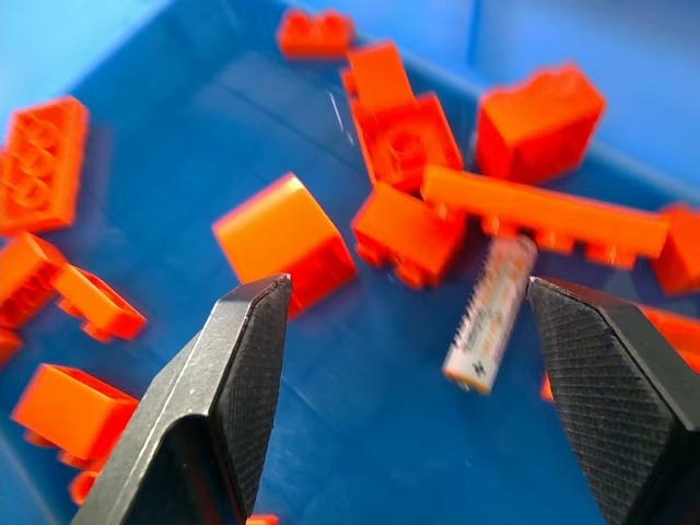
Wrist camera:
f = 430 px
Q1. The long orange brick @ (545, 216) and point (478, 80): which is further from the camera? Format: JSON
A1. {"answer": "point (478, 80)"}

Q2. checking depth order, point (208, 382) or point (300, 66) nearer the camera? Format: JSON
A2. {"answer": "point (208, 382)"}

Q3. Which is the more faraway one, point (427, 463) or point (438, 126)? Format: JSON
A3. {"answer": "point (438, 126)"}

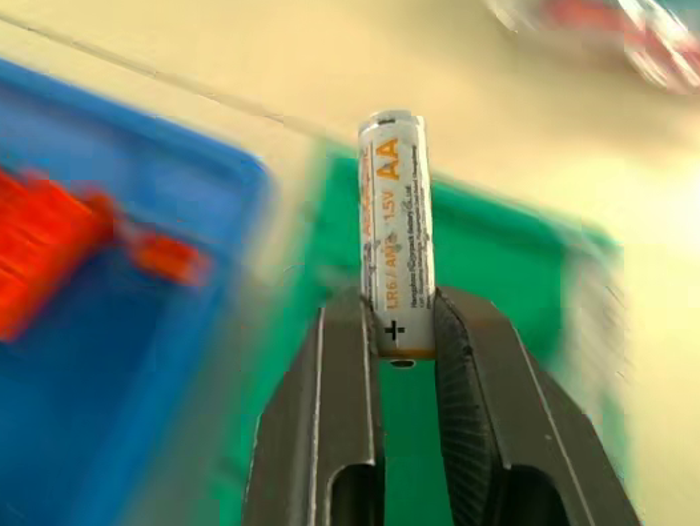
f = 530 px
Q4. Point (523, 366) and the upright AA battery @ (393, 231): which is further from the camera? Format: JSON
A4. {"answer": "upright AA battery @ (393, 231)"}

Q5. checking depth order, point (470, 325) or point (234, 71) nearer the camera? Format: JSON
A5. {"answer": "point (470, 325)"}

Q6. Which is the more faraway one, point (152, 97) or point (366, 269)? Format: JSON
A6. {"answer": "point (152, 97)"}

